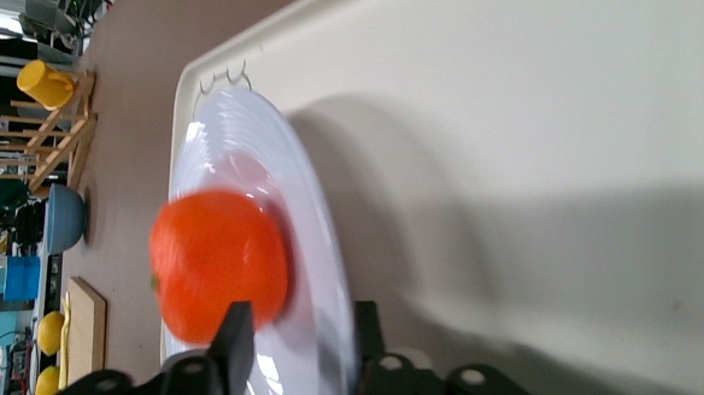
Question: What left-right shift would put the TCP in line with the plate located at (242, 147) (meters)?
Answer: left by 0.032

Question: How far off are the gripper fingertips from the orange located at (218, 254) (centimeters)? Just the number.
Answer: 5.2

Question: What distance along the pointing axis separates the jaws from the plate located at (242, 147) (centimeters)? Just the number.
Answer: 6.9

